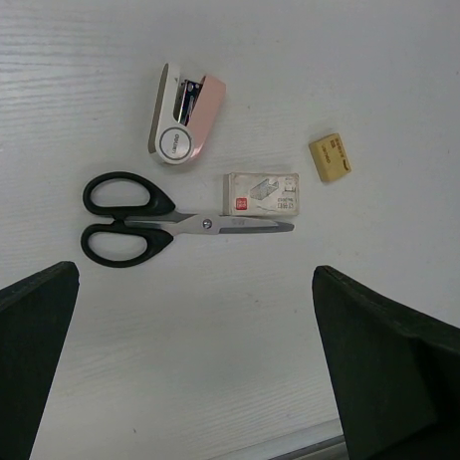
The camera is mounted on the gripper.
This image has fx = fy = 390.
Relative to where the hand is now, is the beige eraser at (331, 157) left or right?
Should be right.
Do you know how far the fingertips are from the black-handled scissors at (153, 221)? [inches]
The fingertips are 4.9 in from the black-handled scissors at (153, 221).
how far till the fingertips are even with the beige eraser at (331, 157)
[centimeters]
Approximately 14.7 cm.
